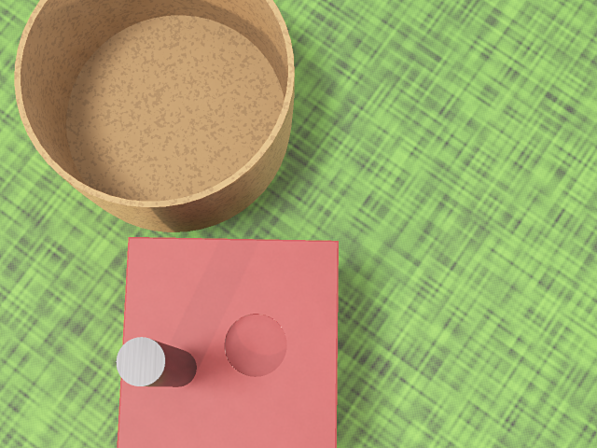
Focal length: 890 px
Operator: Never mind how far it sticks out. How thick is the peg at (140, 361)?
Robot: 0.011 m.
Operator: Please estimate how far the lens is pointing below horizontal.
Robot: 79°.
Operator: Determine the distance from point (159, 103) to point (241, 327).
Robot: 0.113 m.
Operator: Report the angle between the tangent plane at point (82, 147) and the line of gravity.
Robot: 90°.
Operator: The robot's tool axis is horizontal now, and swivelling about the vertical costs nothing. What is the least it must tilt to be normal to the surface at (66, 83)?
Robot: 3°.
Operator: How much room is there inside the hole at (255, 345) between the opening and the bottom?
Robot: 0.003 m.
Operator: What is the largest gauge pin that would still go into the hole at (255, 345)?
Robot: 0.019 m.
